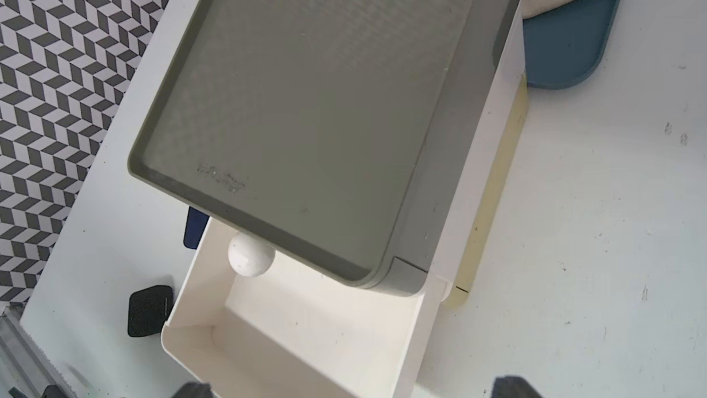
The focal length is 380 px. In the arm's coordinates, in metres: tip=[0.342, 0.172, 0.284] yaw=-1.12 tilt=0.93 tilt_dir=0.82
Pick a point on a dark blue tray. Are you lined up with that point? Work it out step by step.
Dark blue tray: pixel (568, 32)
Going straight down, the gripper lands at: (471, 357)
Error right in the picture ≈ 0.122 m
Error up in the picture ≈ 0.264 m
Picture right, in the arm's axes = (cos(yaw), sin(yaw)) = (cos(-1.12), sin(-1.12)) = (0.436, -0.900)
Picture up, in the arm's axes = (-sin(yaw), cos(yaw)) = (0.900, 0.436)
Move = error right × picture right + error up × picture up = 0.122 × (0.436, -0.900) + 0.264 × (0.900, 0.436) = (0.291, 0.005) m
Goal = tip + move = (0.342, 0.172) + (0.291, 0.005) = (0.633, 0.177) m
Length of the move = √(0.291² + 0.005²) = 0.291 m
Lined up (within 0.02 m)? 0.291 ≥ 0.02, so no
